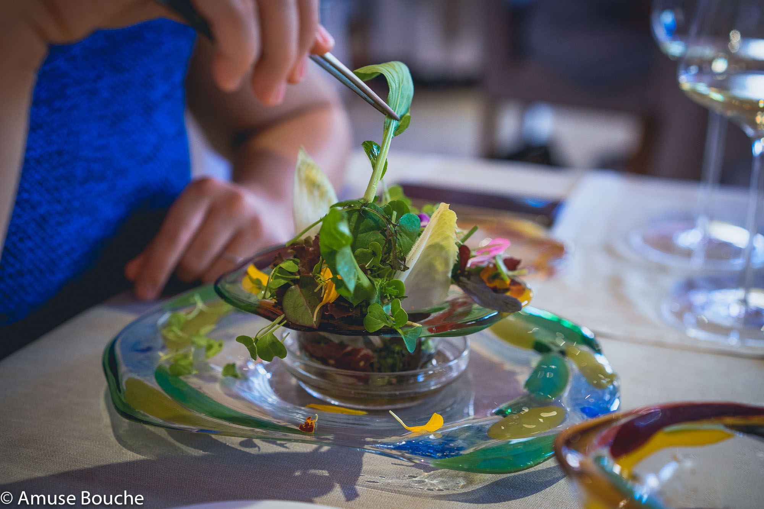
What's the depth of the clear glass bowl rim in this frame (centimetres)?
approximately 46.7 cm
length the clear glass bowl rim please
[centimetres]
approximately 10.8 cm
